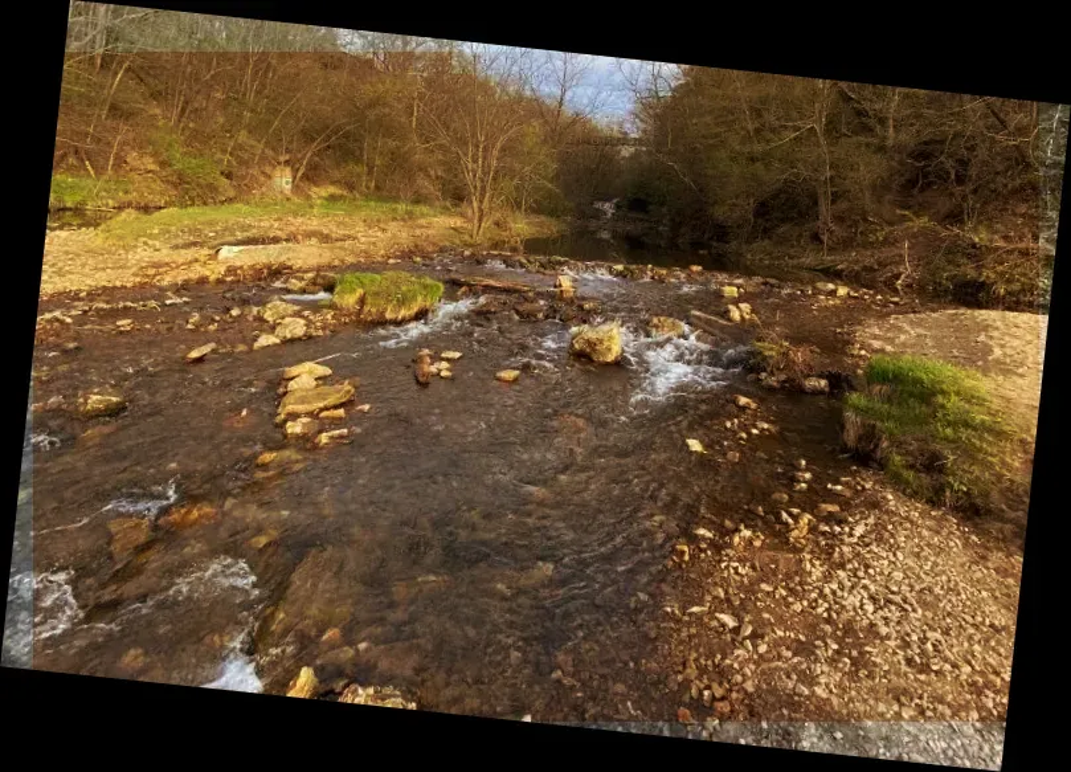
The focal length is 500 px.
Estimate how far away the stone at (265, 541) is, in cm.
337.5
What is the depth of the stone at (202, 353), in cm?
567.2
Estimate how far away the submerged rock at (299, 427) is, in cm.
456.2
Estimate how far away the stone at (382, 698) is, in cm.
249.2
